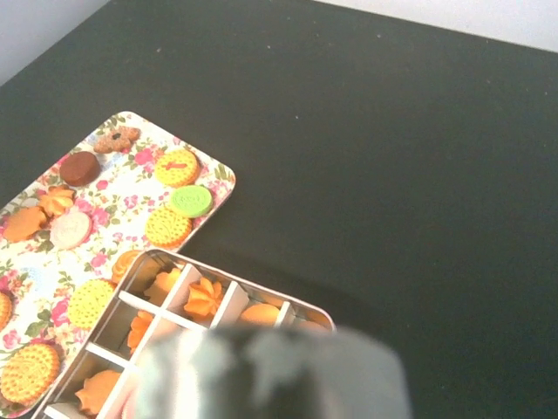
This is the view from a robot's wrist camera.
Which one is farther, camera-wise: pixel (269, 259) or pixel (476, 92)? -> Between pixel (269, 259) and pixel (476, 92), the one lying at greater depth is pixel (476, 92).
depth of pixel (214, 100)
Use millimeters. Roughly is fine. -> From the viewpoint of this photo, pixel (214, 100) is 496 millimeters away.
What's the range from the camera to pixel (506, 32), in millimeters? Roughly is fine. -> Along the camera's viewing axis, pixel (506, 32) is 488 millimeters out.
